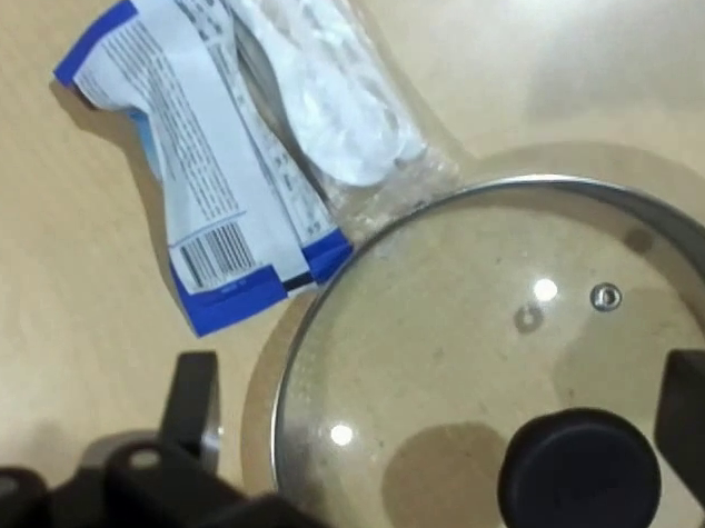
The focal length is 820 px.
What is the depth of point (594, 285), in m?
0.342
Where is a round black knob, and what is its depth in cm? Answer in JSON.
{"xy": [581, 475], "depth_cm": 26.7}
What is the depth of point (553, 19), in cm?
32.5
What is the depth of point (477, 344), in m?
0.344
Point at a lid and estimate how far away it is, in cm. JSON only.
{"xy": [496, 321], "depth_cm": 34.3}
